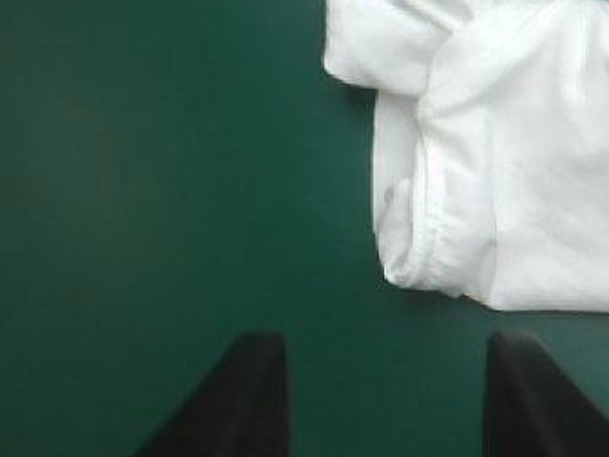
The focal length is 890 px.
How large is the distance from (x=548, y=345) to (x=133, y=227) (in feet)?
0.62

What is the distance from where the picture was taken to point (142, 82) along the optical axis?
42.4 cm

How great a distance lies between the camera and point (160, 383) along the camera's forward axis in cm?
39.8

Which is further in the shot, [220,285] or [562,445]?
[220,285]

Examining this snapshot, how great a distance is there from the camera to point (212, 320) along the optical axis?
0.40m

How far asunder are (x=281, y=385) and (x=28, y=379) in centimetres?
32.6

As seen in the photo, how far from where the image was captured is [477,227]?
13.85 inches

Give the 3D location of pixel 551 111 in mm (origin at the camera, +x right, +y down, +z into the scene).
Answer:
(98, -46, 348)

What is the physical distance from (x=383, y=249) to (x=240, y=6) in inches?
5.33

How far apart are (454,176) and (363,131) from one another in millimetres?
53

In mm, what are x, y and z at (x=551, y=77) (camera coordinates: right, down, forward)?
(98, -60, 346)

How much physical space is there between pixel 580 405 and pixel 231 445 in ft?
0.12

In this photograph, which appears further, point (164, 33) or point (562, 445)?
point (164, 33)

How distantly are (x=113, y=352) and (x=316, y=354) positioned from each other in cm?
9.2

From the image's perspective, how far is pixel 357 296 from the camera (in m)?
0.38

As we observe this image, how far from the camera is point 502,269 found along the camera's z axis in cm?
35.8

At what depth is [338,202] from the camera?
1.263 feet

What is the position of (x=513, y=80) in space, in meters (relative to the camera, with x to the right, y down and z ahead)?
(0.084, -0.059, 0.350)

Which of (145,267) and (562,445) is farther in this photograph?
(145,267)

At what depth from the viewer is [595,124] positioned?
1.149 ft

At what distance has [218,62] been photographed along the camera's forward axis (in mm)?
413
